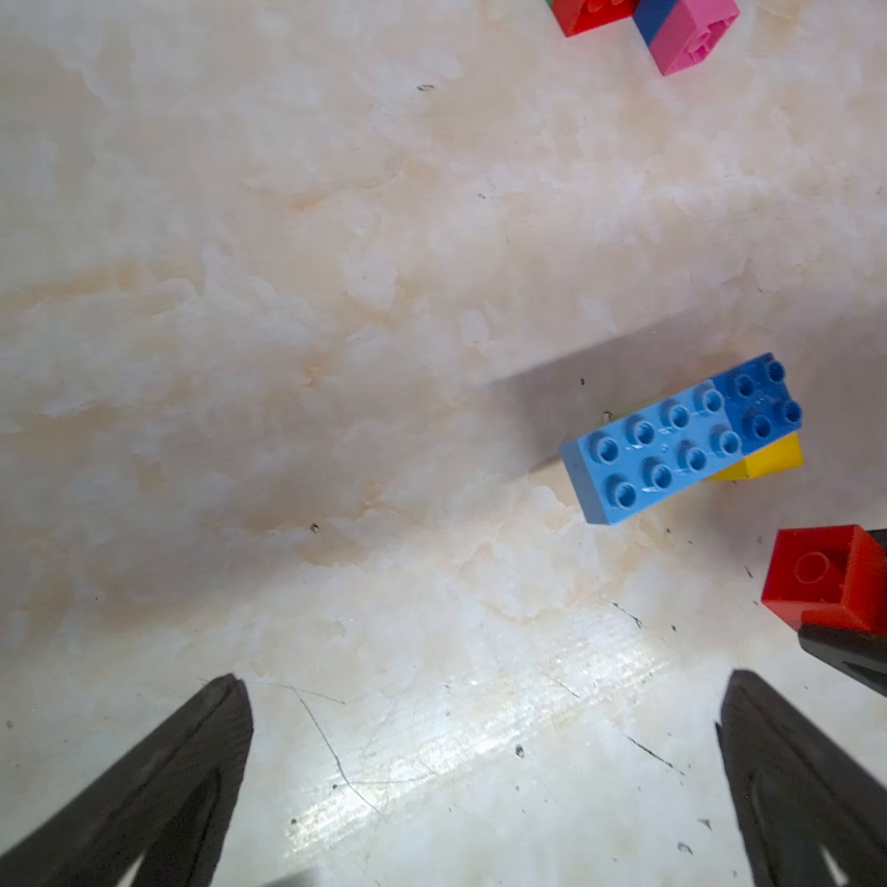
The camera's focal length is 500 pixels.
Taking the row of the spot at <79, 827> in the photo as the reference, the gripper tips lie above it.
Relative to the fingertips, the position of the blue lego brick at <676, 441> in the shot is higher.
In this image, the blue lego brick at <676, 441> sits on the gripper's right.
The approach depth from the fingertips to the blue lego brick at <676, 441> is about 0.103m.
